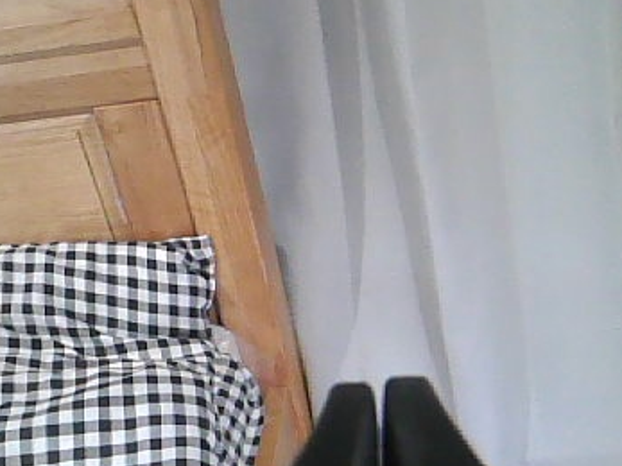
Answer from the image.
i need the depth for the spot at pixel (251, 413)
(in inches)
34.9
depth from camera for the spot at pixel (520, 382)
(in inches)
40.5
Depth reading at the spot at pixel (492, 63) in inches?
35.5
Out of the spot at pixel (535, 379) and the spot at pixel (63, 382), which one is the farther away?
spot at pixel (535, 379)
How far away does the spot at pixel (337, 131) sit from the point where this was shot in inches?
38.4
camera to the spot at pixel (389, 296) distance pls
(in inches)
39.8
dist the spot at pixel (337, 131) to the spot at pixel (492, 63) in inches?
7.2
